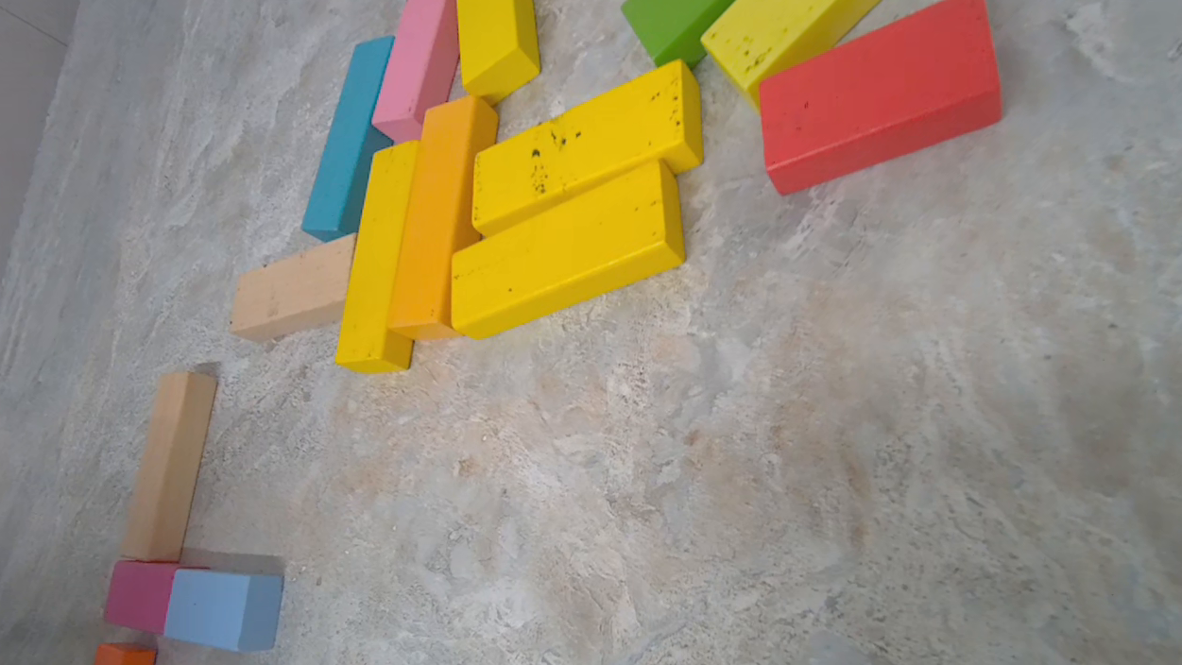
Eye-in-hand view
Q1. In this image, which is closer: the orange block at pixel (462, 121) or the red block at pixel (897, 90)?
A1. The red block

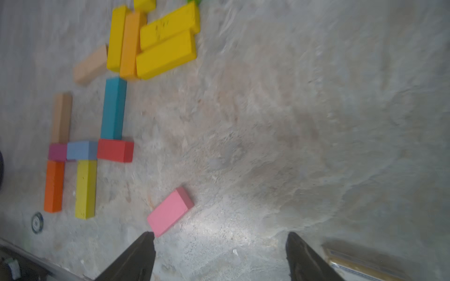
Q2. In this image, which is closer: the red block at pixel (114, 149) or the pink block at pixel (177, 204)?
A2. The pink block

